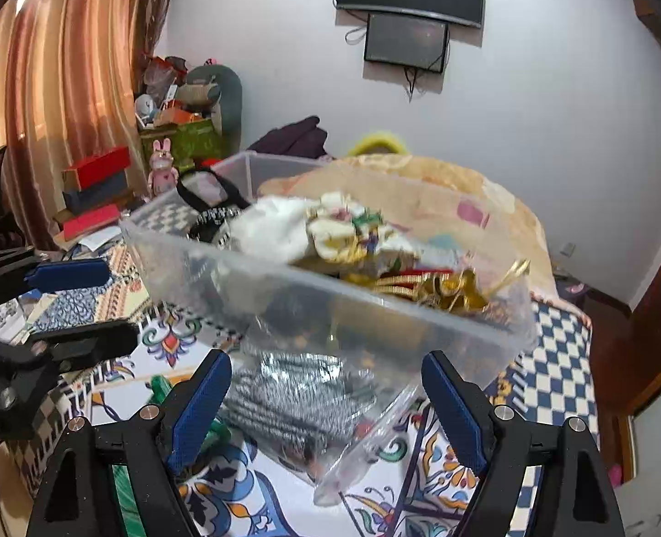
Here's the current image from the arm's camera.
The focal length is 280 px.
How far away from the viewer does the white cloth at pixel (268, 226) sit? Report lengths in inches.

6.6

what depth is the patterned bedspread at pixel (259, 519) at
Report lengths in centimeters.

9.3

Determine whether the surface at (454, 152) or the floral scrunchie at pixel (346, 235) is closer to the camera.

floral scrunchie at pixel (346, 235)

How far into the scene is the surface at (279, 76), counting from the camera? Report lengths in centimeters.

136.4

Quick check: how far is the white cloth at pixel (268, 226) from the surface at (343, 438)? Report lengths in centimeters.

12.4

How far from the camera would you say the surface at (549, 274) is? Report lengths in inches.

21.5

